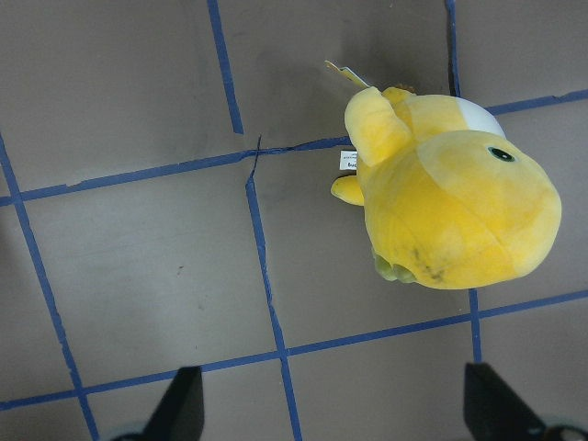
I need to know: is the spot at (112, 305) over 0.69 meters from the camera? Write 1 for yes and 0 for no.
0
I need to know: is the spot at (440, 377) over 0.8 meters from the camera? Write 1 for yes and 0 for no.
0
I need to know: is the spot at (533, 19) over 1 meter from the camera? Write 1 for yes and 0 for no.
0
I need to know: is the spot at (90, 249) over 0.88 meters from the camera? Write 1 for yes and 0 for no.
0
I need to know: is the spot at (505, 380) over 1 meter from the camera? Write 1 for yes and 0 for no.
0
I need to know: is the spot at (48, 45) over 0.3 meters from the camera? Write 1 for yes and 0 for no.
1
